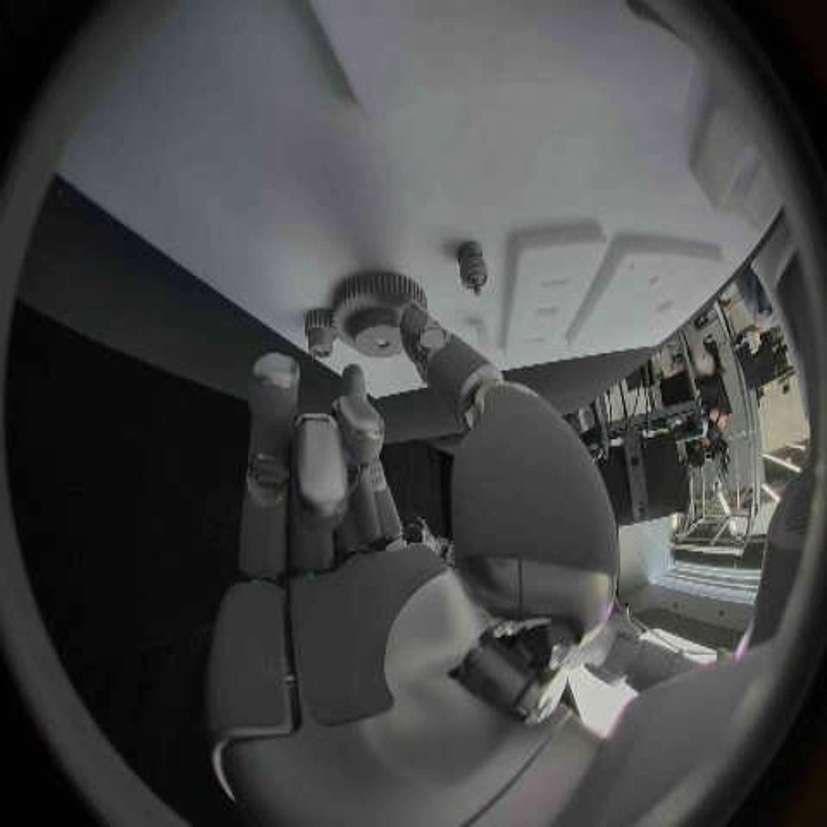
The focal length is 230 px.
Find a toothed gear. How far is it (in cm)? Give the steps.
Position in the image: (369, 309)
Edge pixels: (353, 347), (395, 274)
Apparent size = sqrt((395 - 353)^2 + (347 - 274)^2) = 84 px
True size ≈ 4.5 cm
Depth = focal length * true size / apparent size = 230 * 4.5 / 84 = 12.3 cm
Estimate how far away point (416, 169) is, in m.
0.069
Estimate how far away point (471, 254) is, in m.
0.100
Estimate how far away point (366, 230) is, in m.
0.092
